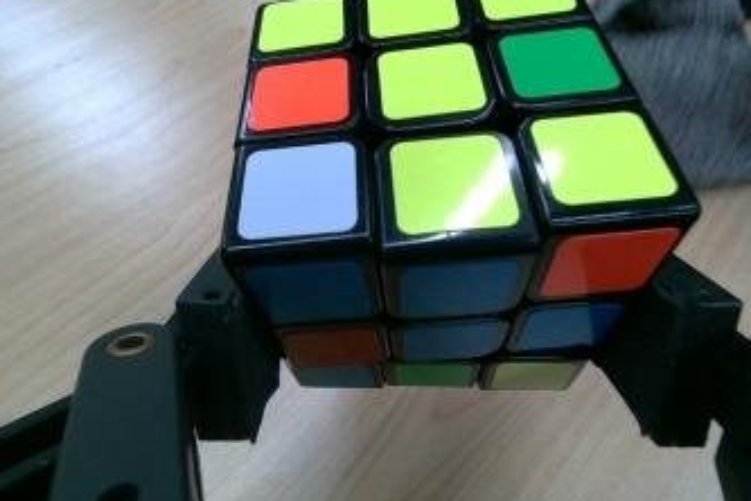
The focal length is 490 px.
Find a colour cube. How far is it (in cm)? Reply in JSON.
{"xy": [463, 201], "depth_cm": 6.6}
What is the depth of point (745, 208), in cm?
20.3
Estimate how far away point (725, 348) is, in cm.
7.0
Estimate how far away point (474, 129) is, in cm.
7.4
